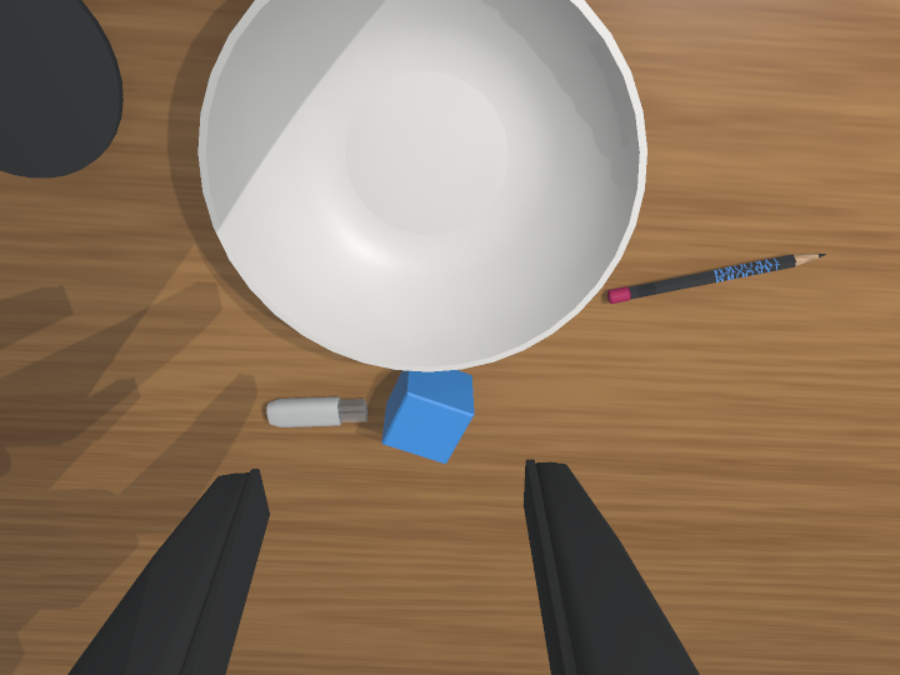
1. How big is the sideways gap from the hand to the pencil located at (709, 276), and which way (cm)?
14.6 centimetres right
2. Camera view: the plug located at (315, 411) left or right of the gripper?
left
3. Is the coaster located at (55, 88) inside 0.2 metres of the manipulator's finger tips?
no
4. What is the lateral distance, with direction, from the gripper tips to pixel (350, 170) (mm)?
31 millimetres left
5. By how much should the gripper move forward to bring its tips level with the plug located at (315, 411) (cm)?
about 20.4 centimetres
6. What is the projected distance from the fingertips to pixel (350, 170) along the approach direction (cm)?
about 21.0 centimetres
